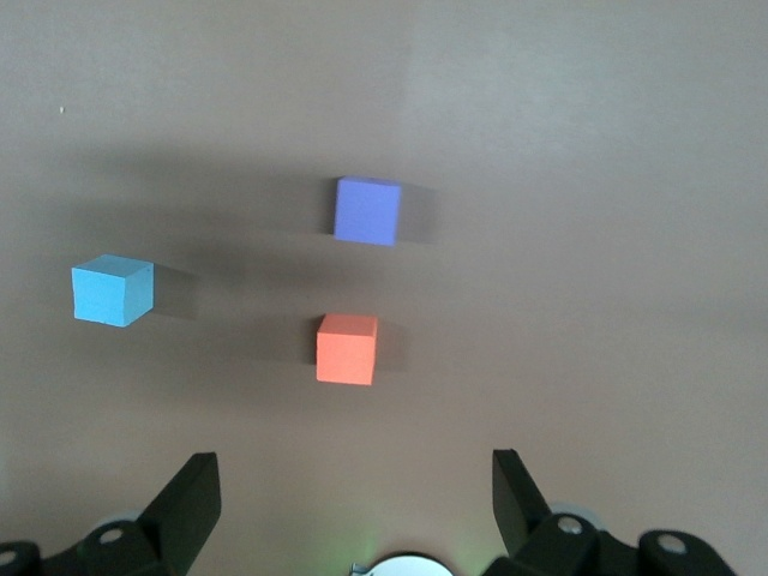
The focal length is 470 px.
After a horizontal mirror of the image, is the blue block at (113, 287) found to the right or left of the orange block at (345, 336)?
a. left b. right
b
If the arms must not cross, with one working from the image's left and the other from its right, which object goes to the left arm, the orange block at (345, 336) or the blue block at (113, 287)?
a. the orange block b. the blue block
b
